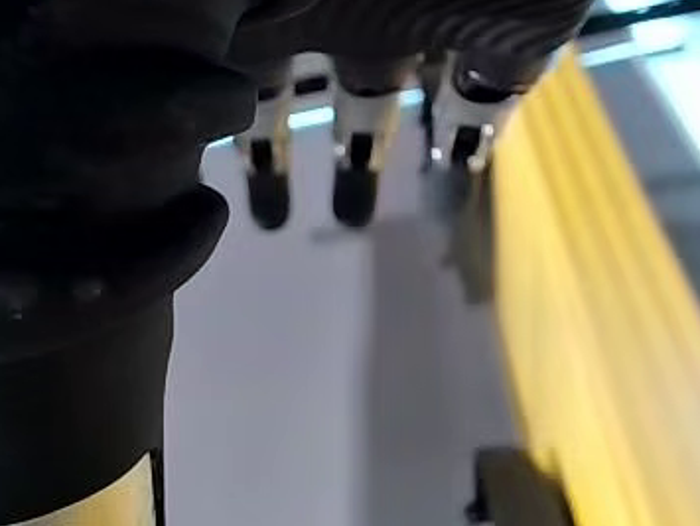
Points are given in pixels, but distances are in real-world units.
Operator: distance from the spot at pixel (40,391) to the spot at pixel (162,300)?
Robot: Around 1.5 cm
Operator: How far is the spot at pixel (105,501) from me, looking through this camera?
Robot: Around 6.7 cm
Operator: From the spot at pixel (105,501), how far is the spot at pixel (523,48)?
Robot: Around 8.1 cm
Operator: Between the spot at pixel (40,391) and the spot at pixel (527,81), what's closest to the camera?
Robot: The spot at pixel (40,391)
